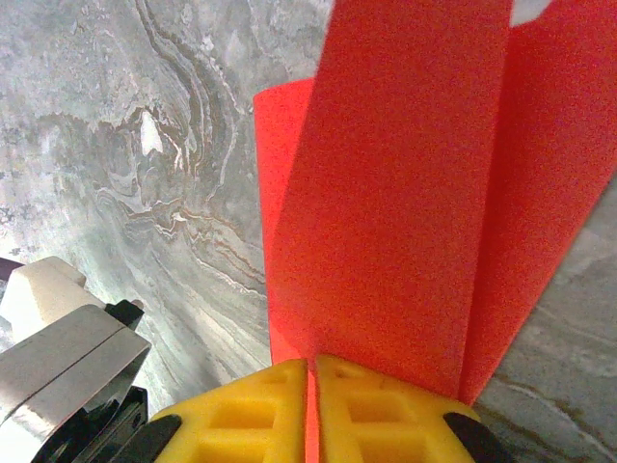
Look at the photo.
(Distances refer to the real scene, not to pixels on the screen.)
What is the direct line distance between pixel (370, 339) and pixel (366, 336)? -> Approximately 0.1cm.
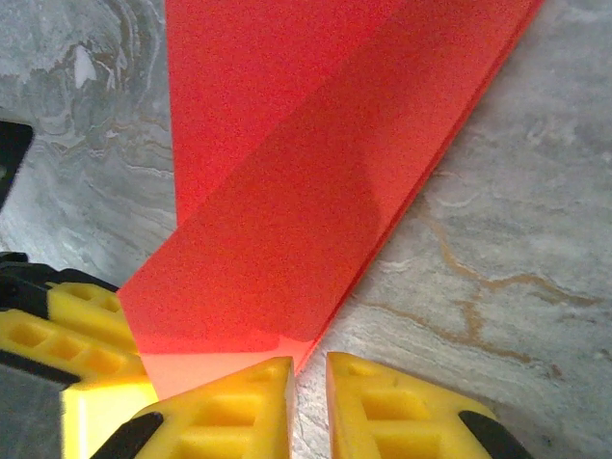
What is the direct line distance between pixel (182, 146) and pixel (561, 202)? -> Approximately 11.4cm.
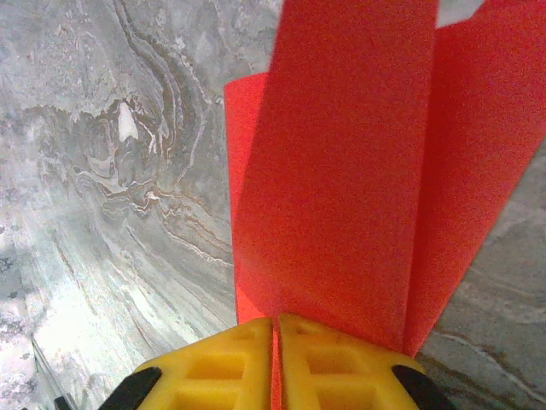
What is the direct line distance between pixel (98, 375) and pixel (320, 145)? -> Approximately 29.9cm.
